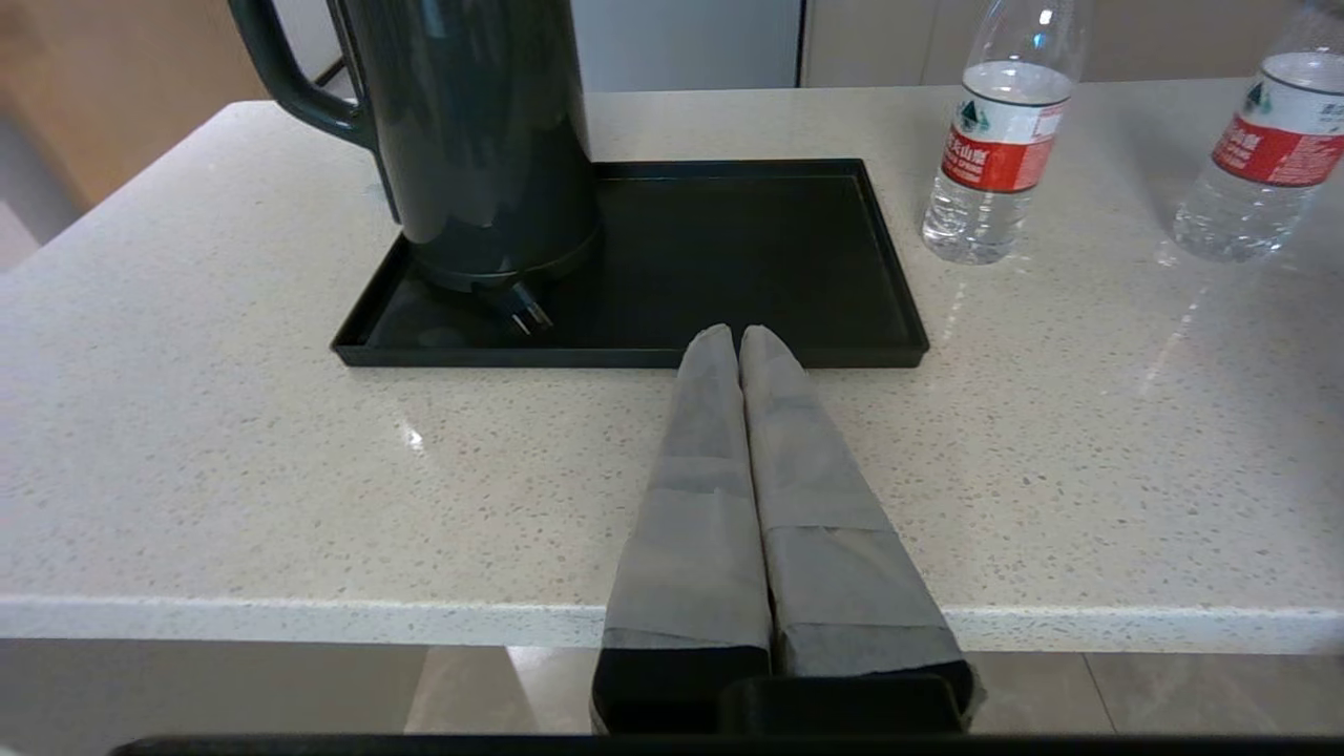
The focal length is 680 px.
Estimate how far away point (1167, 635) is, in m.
0.296
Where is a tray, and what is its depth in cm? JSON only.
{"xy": [749, 243], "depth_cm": 49.5}
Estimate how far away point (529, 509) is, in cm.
33.7
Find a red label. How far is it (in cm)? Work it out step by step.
Position in the image: (1272, 155)
Opposite edges: (1272, 184), (1282, 130)
Size in the image = sqrt((1282 - 1272)**2 + (184 - 130)**2) = 55 px
Actual size ~ 3.1 cm
Depth = focal length * actual size / size in the image = 680 * 3.1 / 55 = 38.3 cm
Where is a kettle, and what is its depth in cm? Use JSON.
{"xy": [464, 119], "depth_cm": 38.2}
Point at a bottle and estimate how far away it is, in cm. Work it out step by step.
Position in the image: (1024, 66)
Opposite edges: (956, 109), (1051, 141)
Size in the image = sqrt((1051 - 956)**2 + (141 - 109)**2) = 100 px
Actual size ~ 5.9 cm
Depth = focal length * actual size / size in the image = 680 * 5.9 / 100 = 40.1 cm
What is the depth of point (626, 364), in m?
0.402
